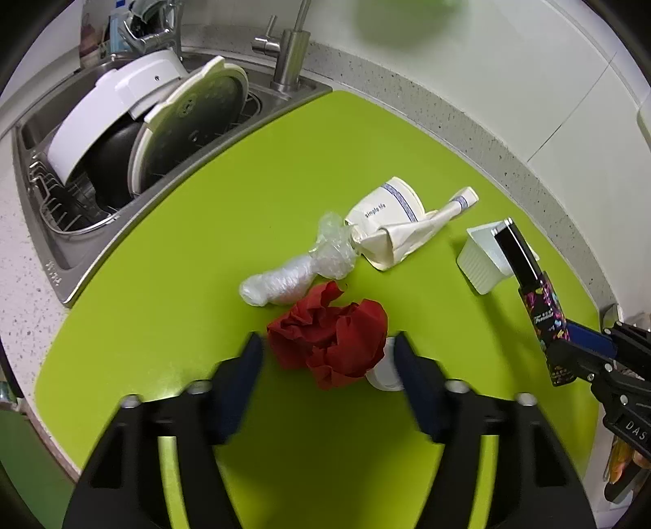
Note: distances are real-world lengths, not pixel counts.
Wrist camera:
Measured point to point, the spot at <168, 320> and the spot at <211, 340> are three centimetres apart.
Measured point to point, the spot at <289, 294> and the spot at <534, 281> are fifteen centimetres apart.
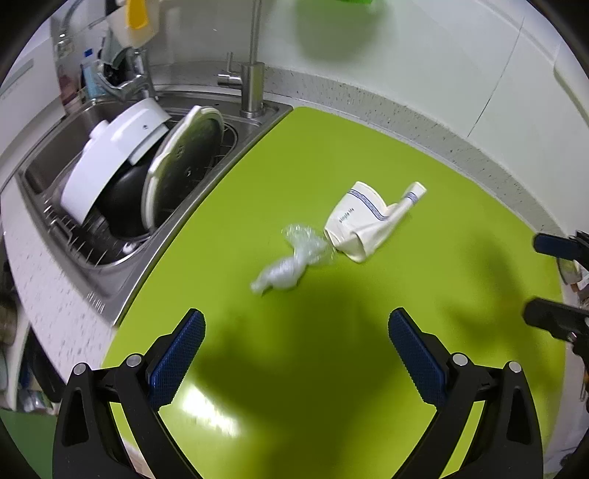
Measured point to point, the spot at <267, 105> and the spot at <331, 142> are fourteen centimetres apart.
Measured point to point, the spot at <479, 352> and the spot at <394, 246> are sixteen centimetres apart.
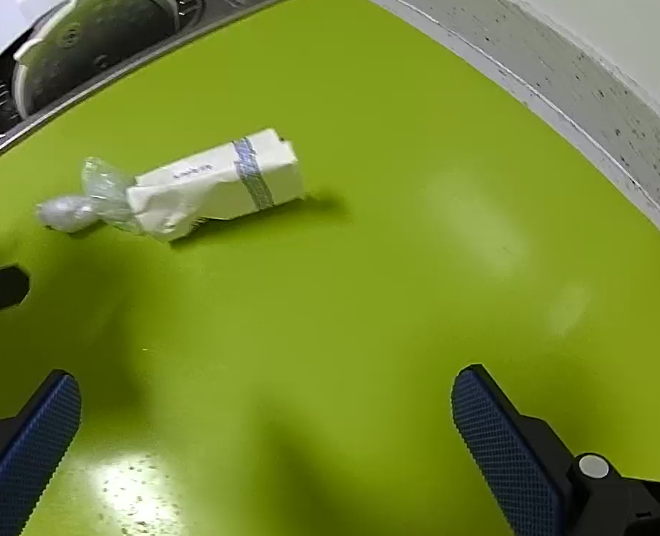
Measured point to point, the spot at <97, 206> and the spot at <147, 79> are thirteen centimetres apart.
Measured point to point, the spot at <228, 361> and the spot at <17, 41> are thirty-seven centimetres apart.
